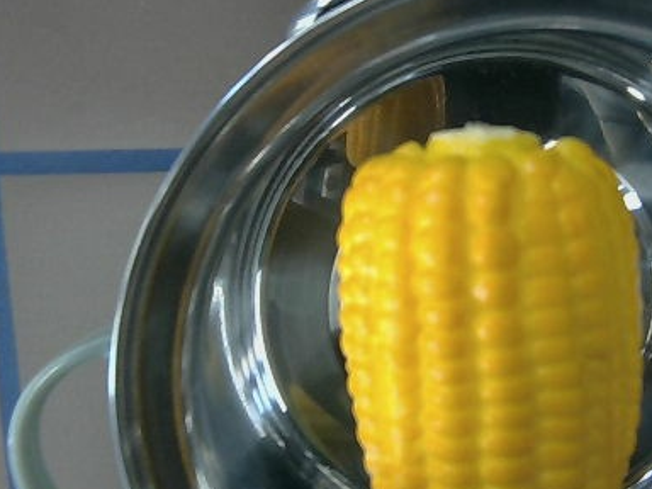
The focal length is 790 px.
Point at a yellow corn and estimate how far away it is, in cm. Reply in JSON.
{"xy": [491, 301], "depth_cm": 11.5}
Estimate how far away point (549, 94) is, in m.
0.303
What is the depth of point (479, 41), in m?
0.226
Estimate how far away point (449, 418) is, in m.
0.119
